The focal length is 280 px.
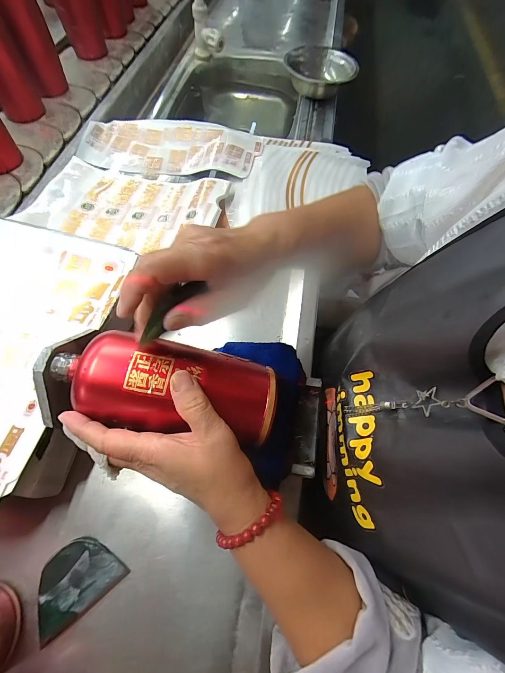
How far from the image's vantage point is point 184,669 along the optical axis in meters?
0.252

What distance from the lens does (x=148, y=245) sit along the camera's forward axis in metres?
0.463

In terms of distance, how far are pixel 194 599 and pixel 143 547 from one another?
0.068m

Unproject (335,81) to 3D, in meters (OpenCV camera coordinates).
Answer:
(0.190, -0.585, 0.641)

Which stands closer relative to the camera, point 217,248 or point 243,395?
point 217,248

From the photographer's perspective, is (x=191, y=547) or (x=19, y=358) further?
(x=19, y=358)

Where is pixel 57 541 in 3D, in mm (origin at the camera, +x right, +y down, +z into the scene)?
(-202, 213, 291)

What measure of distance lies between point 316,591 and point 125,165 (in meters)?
0.686

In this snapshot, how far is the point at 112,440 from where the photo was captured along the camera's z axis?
0.667 feet

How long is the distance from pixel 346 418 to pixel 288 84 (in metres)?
0.980

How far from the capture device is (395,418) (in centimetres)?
21.4

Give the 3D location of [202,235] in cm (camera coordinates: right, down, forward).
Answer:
(-3.4, -6.8, 18.8)

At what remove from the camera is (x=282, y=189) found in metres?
0.496

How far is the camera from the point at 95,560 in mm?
275

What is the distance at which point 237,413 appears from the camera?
0.244 metres

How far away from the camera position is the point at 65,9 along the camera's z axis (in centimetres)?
66.9

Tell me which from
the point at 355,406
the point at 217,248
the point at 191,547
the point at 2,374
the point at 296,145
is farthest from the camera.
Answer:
the point at 296,145

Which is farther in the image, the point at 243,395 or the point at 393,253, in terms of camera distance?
the point at 393,253

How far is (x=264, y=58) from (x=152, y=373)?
3.405 ft

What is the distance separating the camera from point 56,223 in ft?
1.556

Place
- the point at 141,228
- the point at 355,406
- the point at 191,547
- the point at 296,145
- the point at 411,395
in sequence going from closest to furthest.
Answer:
the point at 411,395 → the point at 355,406 → the point at 191,547 → the point at 141,228 → the point at 296,145

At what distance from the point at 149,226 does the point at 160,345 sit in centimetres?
31.3

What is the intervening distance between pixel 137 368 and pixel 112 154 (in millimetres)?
547
